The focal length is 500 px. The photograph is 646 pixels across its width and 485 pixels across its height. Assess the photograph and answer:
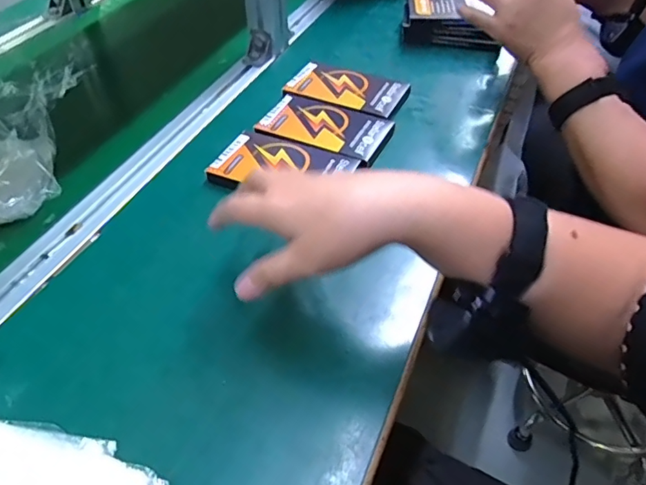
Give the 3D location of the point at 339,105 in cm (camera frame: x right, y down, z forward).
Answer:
(1.8, -15.6, 57.3)

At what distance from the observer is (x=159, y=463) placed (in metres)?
0.311

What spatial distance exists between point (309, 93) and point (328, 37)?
0.167 meters

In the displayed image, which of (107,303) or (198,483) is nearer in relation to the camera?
(198,483)

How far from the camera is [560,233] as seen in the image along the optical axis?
1.007ft

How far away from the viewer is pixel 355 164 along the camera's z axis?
1.643ft

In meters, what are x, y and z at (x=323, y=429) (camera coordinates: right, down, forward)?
(0.000, 0.124, 0.333)

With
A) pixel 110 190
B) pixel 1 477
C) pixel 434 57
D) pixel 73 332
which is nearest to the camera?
pixel 1 477

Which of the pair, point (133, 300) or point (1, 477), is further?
point (133, 300)

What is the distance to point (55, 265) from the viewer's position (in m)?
0.429

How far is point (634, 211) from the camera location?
0.454 meters

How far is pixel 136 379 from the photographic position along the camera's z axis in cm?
35.5

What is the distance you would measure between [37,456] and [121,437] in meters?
0.051

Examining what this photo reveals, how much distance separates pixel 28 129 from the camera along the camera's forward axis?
513 millimetres

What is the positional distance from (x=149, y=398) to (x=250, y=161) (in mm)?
250

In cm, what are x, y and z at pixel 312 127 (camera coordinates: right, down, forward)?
(-1.1, -12.5, 54.2)

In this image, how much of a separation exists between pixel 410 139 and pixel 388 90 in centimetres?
7.4

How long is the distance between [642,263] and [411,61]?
43.7 centimetres

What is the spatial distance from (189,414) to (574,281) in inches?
10.21

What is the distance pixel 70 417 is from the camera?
33.1cm

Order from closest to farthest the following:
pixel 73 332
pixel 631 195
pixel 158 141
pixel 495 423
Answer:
pixel 73 332
pixel 631 195
pixel 158 141
pixel 495 423

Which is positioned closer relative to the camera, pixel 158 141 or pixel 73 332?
pixel 73 332

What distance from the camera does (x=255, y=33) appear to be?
2.153ft
